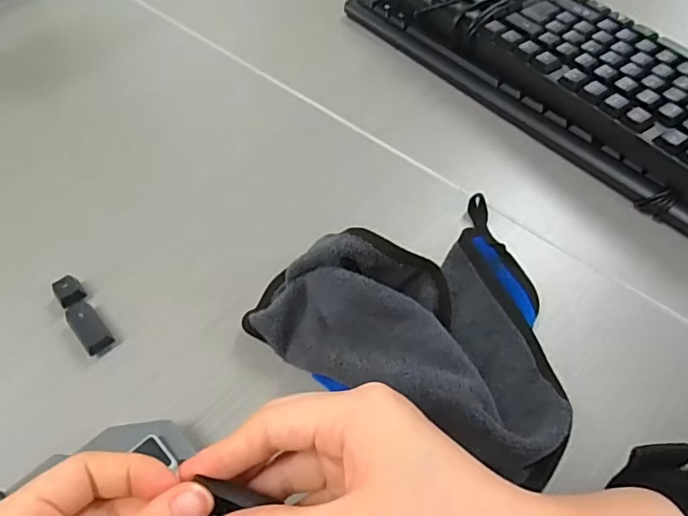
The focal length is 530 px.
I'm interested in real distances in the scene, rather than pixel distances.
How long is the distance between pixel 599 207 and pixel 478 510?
311 mm

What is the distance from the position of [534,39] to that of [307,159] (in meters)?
0.207

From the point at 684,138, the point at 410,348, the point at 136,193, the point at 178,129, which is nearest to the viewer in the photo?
the point at 410,348

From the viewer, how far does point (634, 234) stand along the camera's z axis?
0.389 metres

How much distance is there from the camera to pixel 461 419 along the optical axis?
0.263 m

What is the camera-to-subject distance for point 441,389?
268 mm

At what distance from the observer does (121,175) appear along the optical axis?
1.405 feet

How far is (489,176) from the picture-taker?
419 millimetres

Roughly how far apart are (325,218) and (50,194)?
0.706ft

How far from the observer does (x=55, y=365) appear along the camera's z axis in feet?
1.065

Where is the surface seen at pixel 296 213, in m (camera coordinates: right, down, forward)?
(-0.036, -0.033, 0.396)

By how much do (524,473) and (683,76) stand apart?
32.2cm

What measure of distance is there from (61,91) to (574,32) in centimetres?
45.7

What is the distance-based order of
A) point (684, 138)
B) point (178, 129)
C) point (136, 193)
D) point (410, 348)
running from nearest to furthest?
point (410, 348) → point (684, 138) → point (136, 193) → point (178, 129)

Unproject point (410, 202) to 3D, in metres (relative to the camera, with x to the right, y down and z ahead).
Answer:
(0.050, -0.042, 0.400)

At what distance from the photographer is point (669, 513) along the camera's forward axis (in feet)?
0.554

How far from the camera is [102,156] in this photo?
1.447 ft

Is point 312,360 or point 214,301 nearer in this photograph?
point 312,360

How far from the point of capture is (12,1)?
0.569 metres

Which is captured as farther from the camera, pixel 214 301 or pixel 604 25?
pixel 604 25

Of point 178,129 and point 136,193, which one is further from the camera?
point 178,129

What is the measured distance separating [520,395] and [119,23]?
20.74 inches

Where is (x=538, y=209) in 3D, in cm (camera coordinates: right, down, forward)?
(14.9, -3.7, 40.3)
